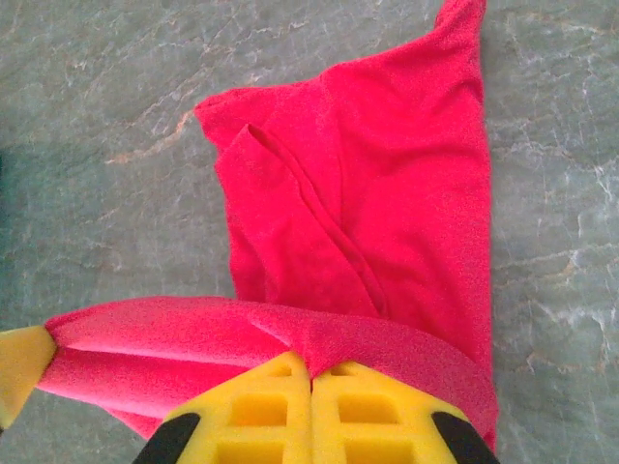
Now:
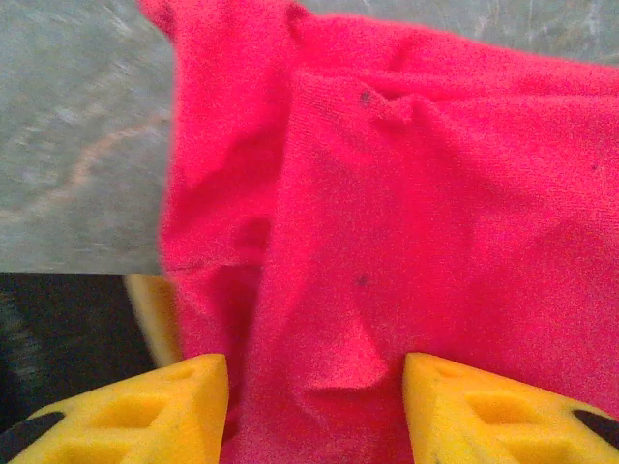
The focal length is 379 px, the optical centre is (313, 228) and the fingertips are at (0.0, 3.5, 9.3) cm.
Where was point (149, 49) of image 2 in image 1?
[218, 59]
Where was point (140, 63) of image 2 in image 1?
[214, 66]
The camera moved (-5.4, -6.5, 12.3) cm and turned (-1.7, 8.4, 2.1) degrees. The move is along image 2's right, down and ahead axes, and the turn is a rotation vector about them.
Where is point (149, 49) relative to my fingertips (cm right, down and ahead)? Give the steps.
Same point in image 1: (218, 59)
Lens distortion: small
Without the rotation = (218, 59) rotated by (1.7, -8.4, -2.1) degrees = (147, 41)
Shift in y = 41 − 49 = -8 px, too small to triangulate
Estimated depth ≈ 16.3 cm
Right of the camera = (x − centre x) × depth / focal length = (149 − 313) × 16.3 / 379 = -7.1 cm
Down from the camera = (y − centre y) × depth / focal length = (49 − 228) × 16.3 / 379 = -7.7 cm
Offset = (right, down, depth) − fingertips = (-7.1, -7.7, 16.3) − (0.0, 3.5, 9.3) = (-7.1, -11.2, 7.0) cm
Would the fingertips close on that exact spot? no
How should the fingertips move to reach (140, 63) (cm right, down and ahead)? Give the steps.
Same point in image 1: (214, 66)
Lens distortion: small, but the parallax is too slight for a reliable depth
Estimated depth ≈ 16.4 cm
Right of the camera = (x − centre x) × depth / focal length = (140 − 313) × 16.4 / 379 = -7.5 cm
Down from the camera = (y − centre y) × depth / focal length = (63 − 228) × 16.4 / 379 = -7.1 cm
Offset = (right, down, depth) − fingertips = (-7.5, -7.1, 16.4) − (0.0, 3.5, 9.3) = (-7.5, -10.6, 7.1) cm
Would the fingertips close on that exact spot? no
